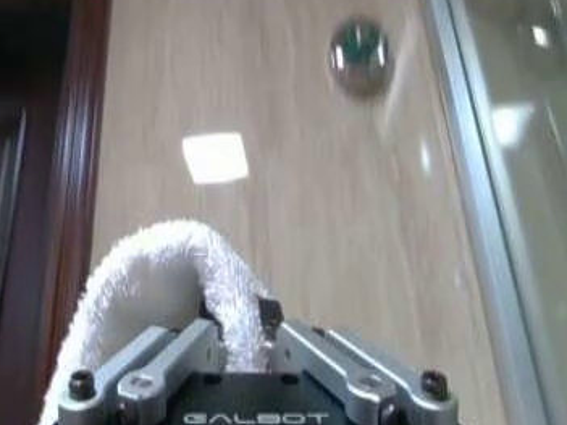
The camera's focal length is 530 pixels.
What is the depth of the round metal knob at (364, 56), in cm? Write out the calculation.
Actual span ≈ 8.5 cm
Opposite edges: (330, 56), (391, 56)
Span in the image = 391 − 330 = 61 px
Distance = focal length × actual span ÷ span in the image = 530 × 8.5 ÷ 61 = 73.9 cm
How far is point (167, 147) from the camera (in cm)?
76.1
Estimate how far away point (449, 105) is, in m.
0.71
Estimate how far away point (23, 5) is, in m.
0.84
